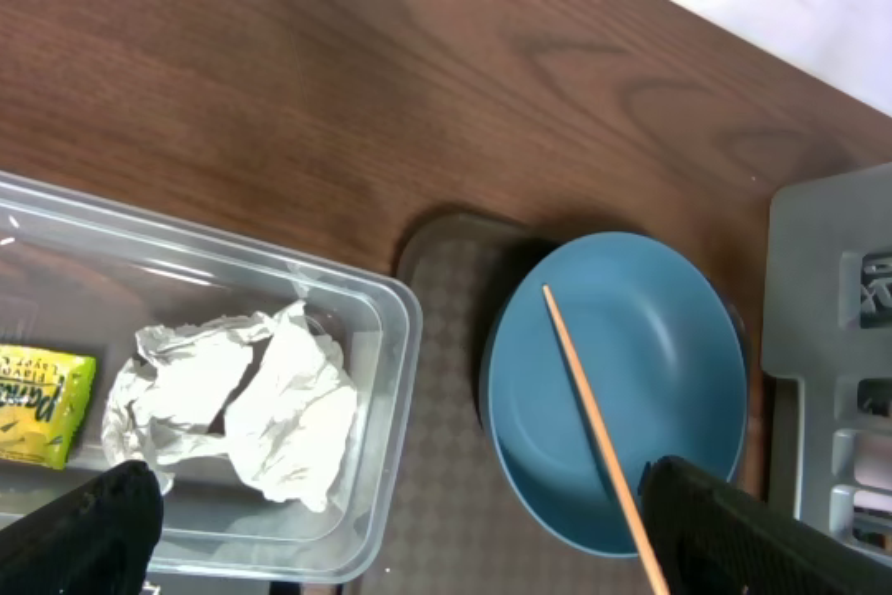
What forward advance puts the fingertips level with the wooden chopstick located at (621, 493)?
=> Roughly 7.1 in.
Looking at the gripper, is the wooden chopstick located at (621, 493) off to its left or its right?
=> Right, no doubt.
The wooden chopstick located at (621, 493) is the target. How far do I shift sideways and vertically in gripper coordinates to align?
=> The gripper should go 5.6 in to the right and 7.4 in down.
